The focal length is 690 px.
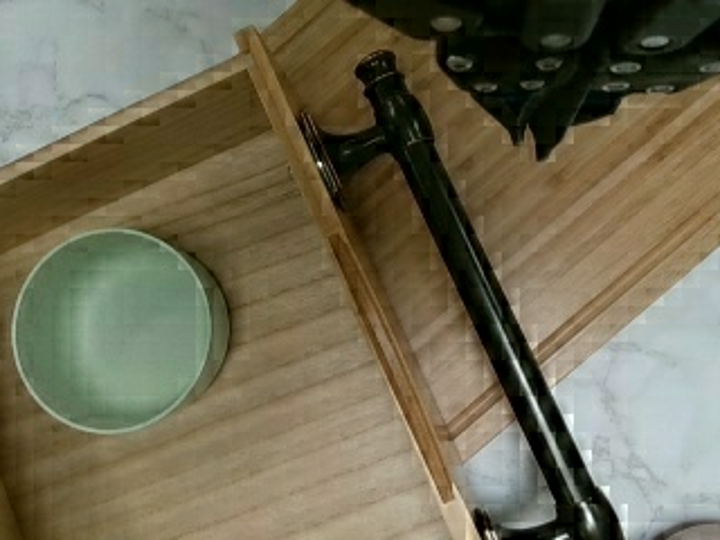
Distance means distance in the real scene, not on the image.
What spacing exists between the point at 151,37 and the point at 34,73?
85 millimetres

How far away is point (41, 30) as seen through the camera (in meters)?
0.490

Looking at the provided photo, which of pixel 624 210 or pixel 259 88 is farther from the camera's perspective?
pixel 624 210

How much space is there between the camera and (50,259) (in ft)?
1.318

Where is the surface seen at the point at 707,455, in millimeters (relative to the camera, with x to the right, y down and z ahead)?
(211, 113, 414)

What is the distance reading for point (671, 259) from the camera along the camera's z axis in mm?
420

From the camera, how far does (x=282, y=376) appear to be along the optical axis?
1.391ft

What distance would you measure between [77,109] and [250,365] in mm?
216

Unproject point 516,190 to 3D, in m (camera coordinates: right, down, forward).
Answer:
(0.099, -0.050, 0.433)

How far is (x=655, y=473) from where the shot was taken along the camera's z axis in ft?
1.368

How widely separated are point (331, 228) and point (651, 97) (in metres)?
0.231

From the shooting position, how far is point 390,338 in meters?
0.345

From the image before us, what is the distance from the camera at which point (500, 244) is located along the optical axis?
16.98 inches

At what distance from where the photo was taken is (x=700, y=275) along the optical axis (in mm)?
422

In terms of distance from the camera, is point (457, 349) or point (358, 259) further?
point (457, 349)

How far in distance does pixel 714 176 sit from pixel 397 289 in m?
0.208

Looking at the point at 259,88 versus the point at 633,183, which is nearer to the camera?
the point at 259,88

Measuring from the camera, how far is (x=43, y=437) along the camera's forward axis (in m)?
0.441

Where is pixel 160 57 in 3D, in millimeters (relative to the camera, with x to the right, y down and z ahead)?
(-134, -144, 478)

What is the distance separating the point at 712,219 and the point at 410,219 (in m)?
0.186

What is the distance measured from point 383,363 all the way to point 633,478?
19.5cm
